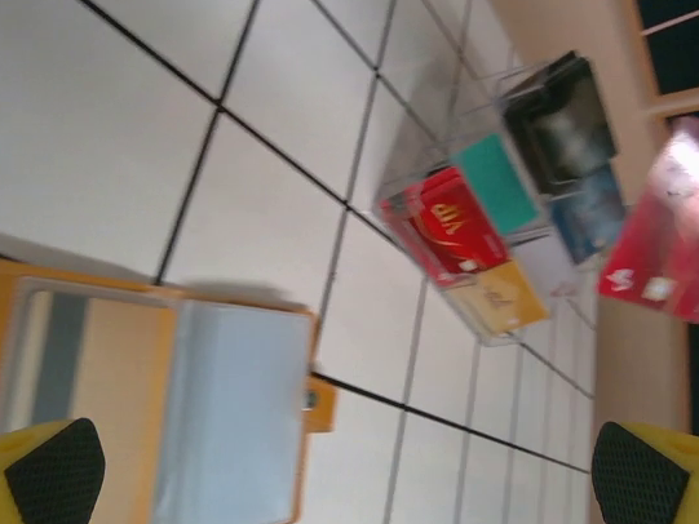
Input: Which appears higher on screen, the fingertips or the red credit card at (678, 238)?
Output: The red credit card at (678, 238) is higher in the photo.
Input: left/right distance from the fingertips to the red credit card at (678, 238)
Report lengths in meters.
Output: Something like 0.149 meters to the right.
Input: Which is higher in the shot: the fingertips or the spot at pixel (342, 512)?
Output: In the shot, the fingertips appear higher than the spot at pixel (342, 512).
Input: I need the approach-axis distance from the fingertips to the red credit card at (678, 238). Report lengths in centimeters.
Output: About 13.8 centimeters.
